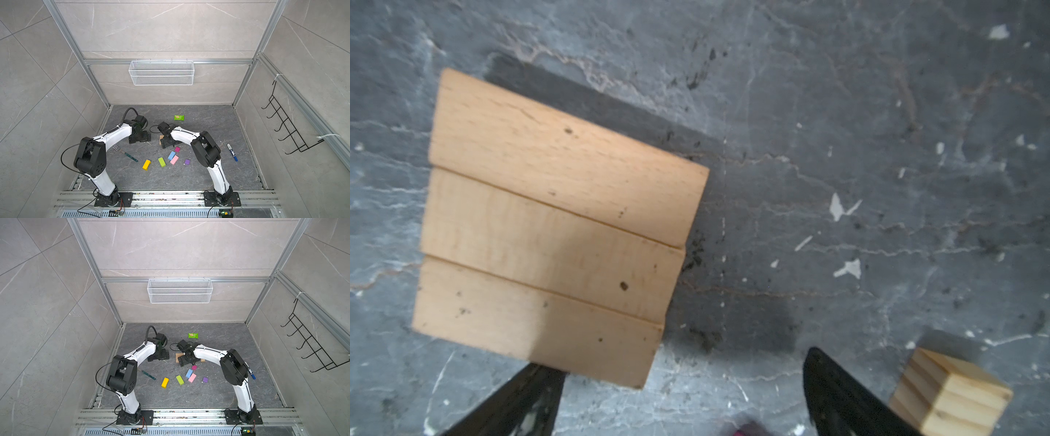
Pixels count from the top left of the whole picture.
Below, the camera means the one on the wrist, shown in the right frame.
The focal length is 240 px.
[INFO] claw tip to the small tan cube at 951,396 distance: 4.1 in.
